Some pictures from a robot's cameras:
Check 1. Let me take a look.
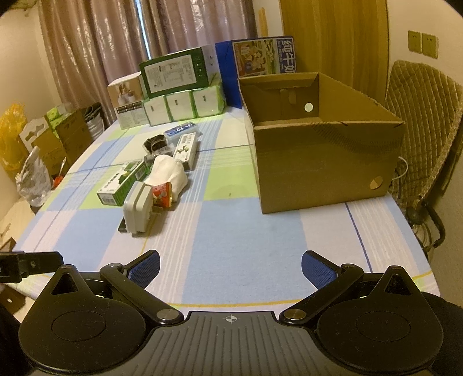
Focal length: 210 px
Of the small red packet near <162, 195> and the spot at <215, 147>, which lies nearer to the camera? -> the small red packet near <162, 195>
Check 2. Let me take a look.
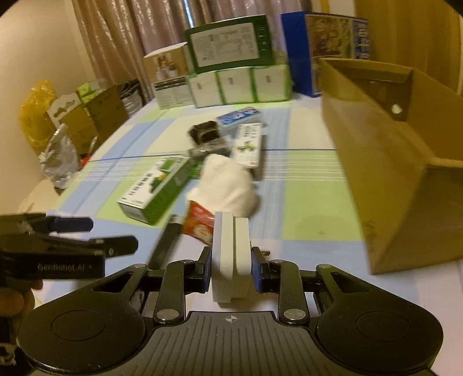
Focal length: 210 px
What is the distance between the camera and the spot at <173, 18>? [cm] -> 108.5 cm
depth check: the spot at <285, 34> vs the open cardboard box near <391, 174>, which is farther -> the spot at <285, 34>
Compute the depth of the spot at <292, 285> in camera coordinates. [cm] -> 7.5 cm
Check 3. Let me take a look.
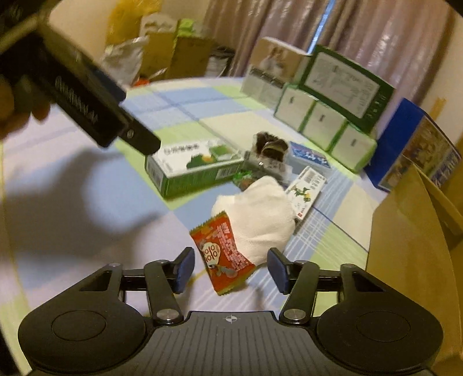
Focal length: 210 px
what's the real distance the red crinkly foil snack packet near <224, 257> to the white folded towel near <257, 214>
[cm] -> 5.5 cm
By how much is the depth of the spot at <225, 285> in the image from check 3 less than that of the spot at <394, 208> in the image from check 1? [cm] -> 9.8 cm
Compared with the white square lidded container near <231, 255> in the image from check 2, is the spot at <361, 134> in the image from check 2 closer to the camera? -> no
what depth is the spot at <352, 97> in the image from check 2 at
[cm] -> 18.8 cm
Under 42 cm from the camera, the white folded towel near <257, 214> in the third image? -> yes
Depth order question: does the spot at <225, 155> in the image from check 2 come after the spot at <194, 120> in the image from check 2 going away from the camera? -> no
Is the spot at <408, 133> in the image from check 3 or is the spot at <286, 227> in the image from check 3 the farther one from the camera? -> the spot at <408, 133> in the image from check 3
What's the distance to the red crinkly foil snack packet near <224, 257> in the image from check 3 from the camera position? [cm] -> 17.6 cm
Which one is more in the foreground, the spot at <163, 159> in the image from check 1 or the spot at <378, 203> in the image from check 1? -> the spot at <378, 203> in the image from check 1
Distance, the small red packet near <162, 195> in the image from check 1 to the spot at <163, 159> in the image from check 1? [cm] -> 7.8 cm
